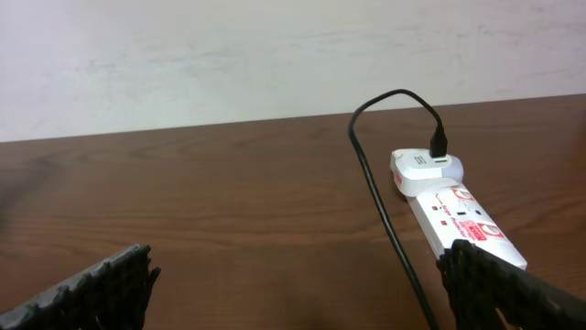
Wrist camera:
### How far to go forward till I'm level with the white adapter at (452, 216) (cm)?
Still 18.2 cm.

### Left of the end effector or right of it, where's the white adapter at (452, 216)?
Confirmed: right.

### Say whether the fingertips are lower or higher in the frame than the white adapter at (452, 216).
In the frame, the fingertips appear lower than the white adapter at (452, 216).

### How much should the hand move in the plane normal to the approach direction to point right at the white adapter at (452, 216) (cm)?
It's 16.5 cm to the right and 10.4 cm down in the gripper's frame.

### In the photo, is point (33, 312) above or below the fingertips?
Point (33, 312) appears below the fingertips in the photo.

